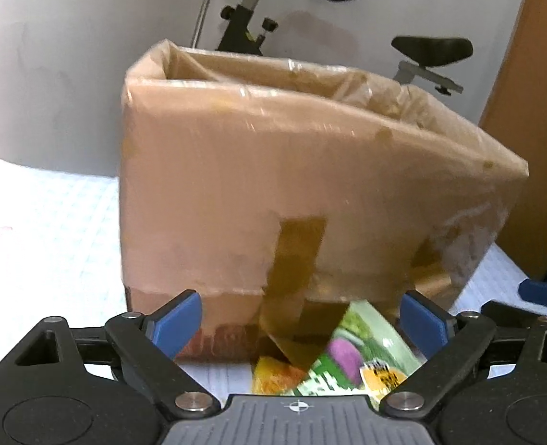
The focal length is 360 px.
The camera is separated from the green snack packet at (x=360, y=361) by 19.7 cm.
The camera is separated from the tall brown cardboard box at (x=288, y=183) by 20.3 cm.
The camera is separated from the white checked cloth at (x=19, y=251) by 33.7 cm.
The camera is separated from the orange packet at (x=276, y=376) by 27.5 cm.
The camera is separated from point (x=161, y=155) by 18.2 cm.
